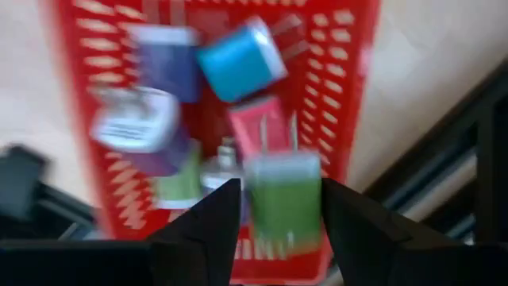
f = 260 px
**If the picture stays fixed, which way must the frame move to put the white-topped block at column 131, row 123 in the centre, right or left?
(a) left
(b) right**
(a)

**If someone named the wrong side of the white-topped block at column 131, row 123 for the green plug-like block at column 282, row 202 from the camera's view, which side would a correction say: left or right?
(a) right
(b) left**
(a)

